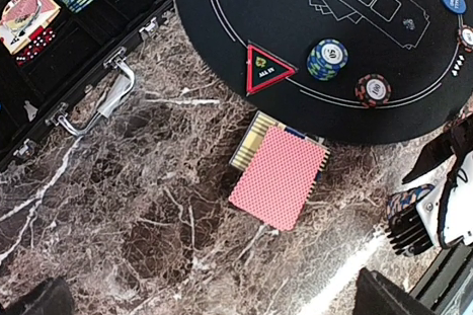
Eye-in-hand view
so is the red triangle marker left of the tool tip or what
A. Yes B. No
B
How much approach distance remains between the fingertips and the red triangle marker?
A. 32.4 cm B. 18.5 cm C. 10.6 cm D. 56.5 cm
A
